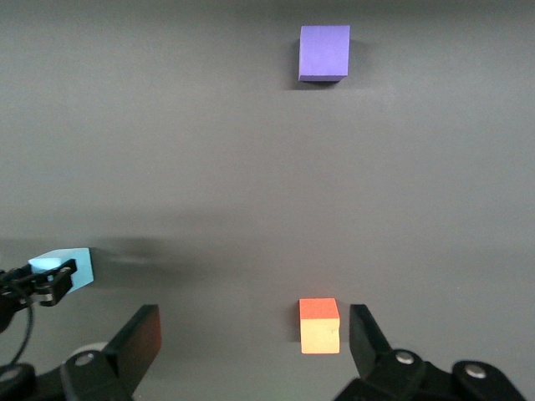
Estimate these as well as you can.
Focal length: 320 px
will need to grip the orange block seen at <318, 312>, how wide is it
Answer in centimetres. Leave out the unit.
6.0

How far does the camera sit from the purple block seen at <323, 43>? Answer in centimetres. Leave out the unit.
41.3

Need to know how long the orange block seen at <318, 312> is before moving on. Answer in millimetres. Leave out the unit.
85

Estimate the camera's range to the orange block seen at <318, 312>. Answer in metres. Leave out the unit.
0.519

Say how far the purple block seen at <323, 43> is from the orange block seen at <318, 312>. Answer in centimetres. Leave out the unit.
39.6

